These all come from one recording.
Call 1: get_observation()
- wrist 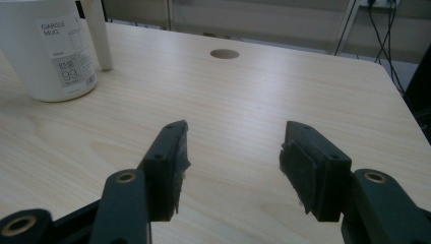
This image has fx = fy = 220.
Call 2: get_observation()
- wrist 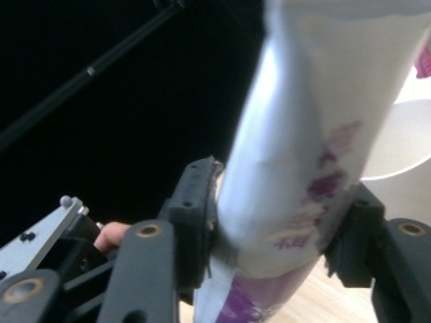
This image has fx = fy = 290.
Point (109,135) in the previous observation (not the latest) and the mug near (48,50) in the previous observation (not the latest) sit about 0.099 metres from each other.
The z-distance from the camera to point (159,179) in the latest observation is 0.822 metres.
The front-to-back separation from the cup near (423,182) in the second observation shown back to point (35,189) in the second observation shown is 0.542 metres.
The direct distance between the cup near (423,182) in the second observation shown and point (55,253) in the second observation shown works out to 0.212 metres.
